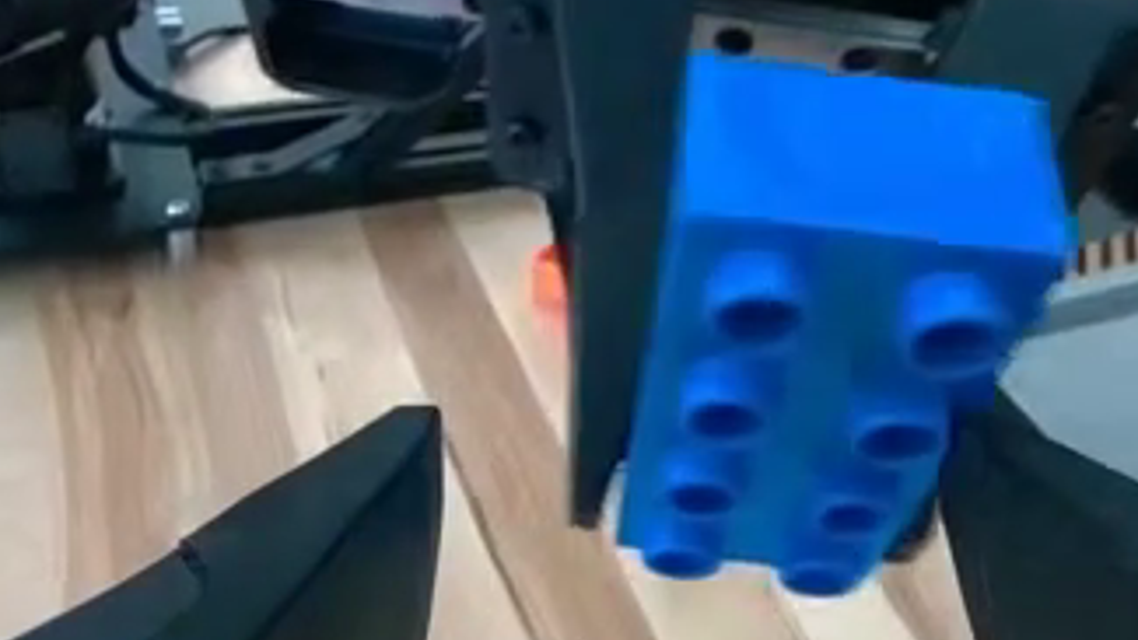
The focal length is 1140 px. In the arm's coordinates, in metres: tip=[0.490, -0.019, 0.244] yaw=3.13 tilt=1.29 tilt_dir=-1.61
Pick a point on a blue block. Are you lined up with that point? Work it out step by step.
Blue block: pixel (870, 236)
Where the gripper would land, going straight down: (715, 467)
Offset right in the picture ≈ 0.009 m
Offset up in the picture ≈ 0.000 m
Picture right, in the arm's axes = (cos(yaw), sin(yaw)) = (cos(3.13), sin(3.13)) = (-1.000, 0.012)
Picture up, in the arm's axes = (-sin(yaw), cos(yaw)) = (-0.012, -1.000)
Move = offset right × picture right + offset up × picture up = 0.009 × (-1.000, 0.012) + 0.000 × (-0.012, -1.000) = (-0.009, 0.000) m
Target = tip + move = (0.490, -0.019) + (-0.009, 0.000) = (0.481, -0.019) m
Distance to move = √((-0.009)² + 0.000²) = 0.009 m
Lined up (within 0.02 m)? 0.009 < 0.02, so yes
